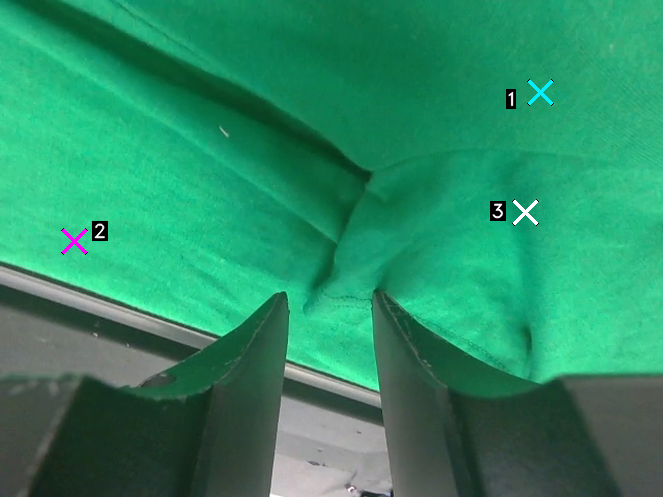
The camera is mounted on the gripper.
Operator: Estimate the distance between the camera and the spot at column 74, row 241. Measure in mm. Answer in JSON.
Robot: {"estimate_mm": 147}
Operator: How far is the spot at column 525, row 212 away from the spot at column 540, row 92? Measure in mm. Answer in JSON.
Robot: {"estimate_mm": 39}
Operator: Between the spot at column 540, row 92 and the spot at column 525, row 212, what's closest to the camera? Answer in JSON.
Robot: {"estimate": "spot at column 540, row 92"}
